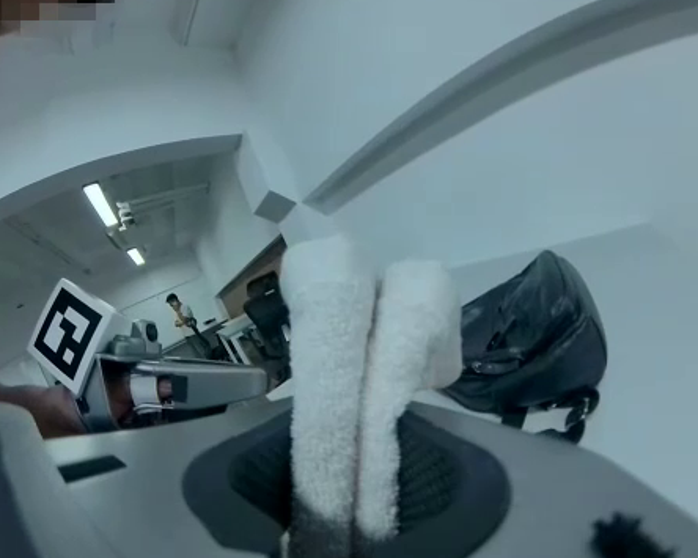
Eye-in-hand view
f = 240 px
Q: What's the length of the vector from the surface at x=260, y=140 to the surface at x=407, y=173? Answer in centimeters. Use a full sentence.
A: The estimated distance from the surface at x=407, y=173 to the surface at x=260, y=140 is 107.2 centimetres.
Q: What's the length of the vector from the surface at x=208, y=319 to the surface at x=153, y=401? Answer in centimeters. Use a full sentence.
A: The estimated distance from the surface at x=153, y=401 to the surface at x=208, y=319 is 666.4 centimetres.
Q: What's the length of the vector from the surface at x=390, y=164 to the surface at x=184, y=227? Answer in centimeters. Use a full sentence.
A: The estimated distance from the surface at x=184, y=227 to the surface at x=390, y=164 is 536.4 centimetres.
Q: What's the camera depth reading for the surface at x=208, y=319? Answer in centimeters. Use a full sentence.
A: From where the picture was taken, the surface at x=208, y=319 is about 569.1 centimetres away.
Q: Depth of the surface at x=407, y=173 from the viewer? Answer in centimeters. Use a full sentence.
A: The surface at x=407, y=173 appears at a camera distance of 110.8 centimetres.
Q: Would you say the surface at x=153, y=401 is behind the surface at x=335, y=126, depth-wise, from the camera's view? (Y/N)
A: N.
